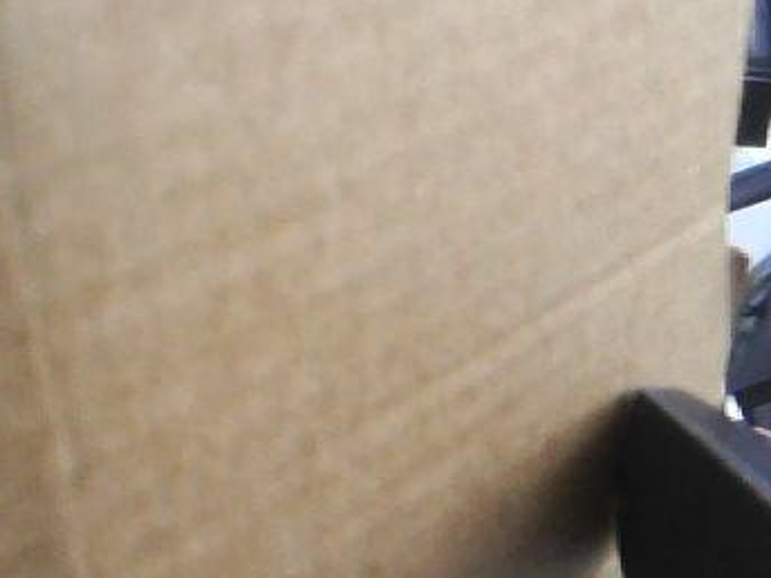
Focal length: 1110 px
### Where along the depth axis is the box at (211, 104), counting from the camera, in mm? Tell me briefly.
77 millimeters or so.

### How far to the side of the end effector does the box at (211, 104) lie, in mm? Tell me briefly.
For the box at (211, 104): 3 millimeters to the left.

